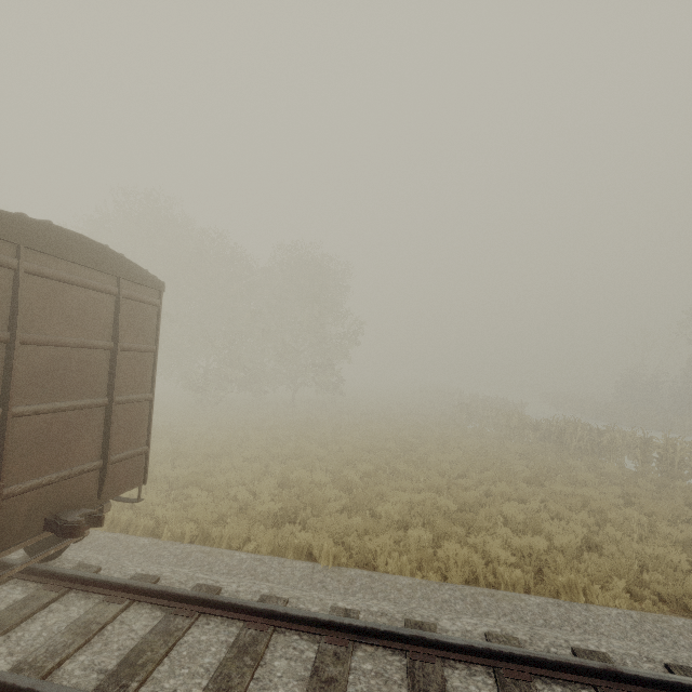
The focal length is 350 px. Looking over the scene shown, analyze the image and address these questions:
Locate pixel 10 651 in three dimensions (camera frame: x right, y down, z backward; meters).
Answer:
(-3.84, 3.49, -3.95)

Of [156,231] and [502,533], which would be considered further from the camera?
[156,231]

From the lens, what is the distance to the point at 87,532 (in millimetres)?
5340

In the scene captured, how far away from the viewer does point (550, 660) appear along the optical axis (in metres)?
3.94

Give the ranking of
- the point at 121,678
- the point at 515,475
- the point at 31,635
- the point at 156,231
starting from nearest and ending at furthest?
the point at 121,678 → the point at 31,635 → the point at 515,475 → the point at 156,231

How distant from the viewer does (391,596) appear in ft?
18.0

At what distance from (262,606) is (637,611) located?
608 centimetres

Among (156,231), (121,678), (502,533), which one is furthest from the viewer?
(156,231)

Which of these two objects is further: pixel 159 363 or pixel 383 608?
pixel 159 363

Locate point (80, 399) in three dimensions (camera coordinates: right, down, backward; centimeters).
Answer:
(-376, 76, -490)

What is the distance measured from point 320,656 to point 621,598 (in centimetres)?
552

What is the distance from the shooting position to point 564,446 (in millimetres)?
17906

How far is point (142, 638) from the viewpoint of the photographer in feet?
13.6

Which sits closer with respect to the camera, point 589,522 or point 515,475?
point 589,522

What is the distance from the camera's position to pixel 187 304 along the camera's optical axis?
87.2 ft

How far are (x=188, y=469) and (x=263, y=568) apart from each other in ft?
21.3

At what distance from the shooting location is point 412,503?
10.0m

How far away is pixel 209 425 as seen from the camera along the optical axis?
19719mm

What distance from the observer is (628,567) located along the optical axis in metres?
6.73

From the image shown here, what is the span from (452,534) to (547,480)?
718 centimetres

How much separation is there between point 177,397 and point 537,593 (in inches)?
1223

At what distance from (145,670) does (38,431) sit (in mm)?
3024
